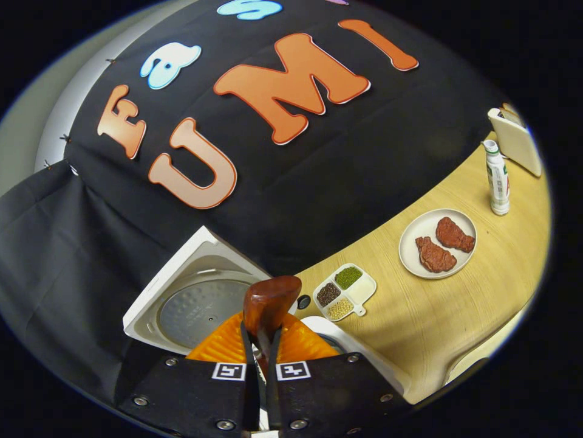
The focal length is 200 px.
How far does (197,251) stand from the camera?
0.597 ft

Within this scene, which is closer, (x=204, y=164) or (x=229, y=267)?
(x=229, y=267)

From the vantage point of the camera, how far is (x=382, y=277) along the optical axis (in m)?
0.433

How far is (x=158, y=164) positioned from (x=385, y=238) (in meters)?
0.809

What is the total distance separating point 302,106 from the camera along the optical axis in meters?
0.434

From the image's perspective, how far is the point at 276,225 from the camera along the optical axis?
26.66 inches

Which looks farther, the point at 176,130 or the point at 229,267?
the point at 176,130

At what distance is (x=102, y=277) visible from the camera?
1.556 feet

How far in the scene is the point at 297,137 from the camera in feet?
1.619

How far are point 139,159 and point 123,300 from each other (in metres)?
0.658

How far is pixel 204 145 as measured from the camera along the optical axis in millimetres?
517

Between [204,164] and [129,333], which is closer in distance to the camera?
[129,333]

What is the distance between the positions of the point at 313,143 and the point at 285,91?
0.610 ft

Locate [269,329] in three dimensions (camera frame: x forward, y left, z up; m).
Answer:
(0.098, 0.010, -0.075)

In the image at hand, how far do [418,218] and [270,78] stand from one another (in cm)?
56.8

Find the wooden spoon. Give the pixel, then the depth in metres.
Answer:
[269,303], 0.088 metres

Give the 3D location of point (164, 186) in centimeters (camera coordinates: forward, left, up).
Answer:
(60.4, 47.3, 14.5)

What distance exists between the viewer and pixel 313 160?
0.536m
